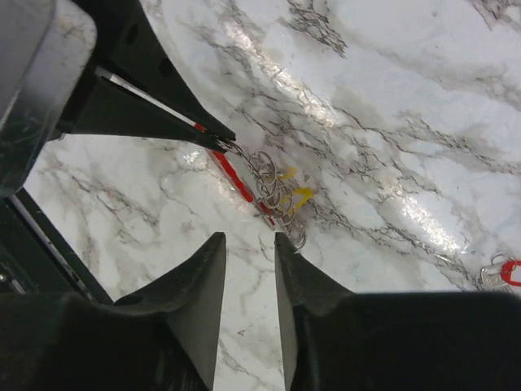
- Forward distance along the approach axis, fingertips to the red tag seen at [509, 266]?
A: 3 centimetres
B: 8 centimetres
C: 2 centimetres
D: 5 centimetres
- D: 5 centimetres
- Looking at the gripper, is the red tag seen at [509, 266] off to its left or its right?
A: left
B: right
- B: right
